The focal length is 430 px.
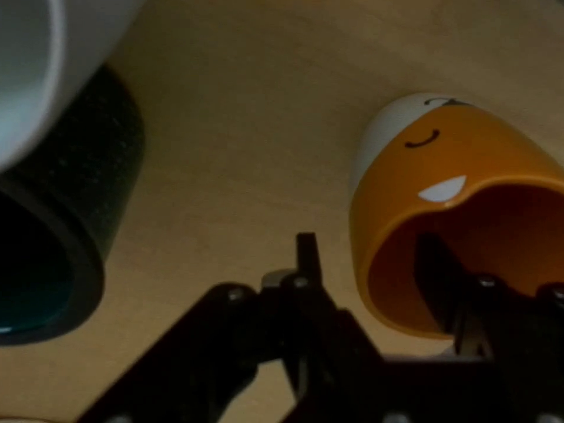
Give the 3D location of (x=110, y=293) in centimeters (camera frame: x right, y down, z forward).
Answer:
(-11.7, 5.6, 29.3)

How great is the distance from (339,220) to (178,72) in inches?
4.74

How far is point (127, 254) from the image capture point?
27.0 cm

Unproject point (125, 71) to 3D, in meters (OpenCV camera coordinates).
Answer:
(-0.070, -0.062, 0.194)

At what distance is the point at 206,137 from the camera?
217 millimetres

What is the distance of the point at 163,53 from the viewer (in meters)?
0.189

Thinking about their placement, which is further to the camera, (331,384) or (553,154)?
(553,154)

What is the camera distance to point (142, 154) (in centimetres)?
21.2

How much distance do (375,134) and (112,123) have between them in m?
0.111

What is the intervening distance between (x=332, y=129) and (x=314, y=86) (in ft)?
0.081

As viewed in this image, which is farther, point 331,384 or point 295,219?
point 295,219

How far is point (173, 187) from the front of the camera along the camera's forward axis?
23.6cm

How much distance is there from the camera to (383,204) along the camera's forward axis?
0.148 metres

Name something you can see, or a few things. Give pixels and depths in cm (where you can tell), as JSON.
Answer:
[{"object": "dark green mug", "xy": [34, 229]}, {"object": "table", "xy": [237, 146], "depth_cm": 22.0}, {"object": "mustard-and-white mug", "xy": [483, 202], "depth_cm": 19.8}]

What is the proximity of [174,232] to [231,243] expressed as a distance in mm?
35

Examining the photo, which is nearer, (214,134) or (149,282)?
(214,134)

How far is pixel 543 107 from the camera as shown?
20.9cm

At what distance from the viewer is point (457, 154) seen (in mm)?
143
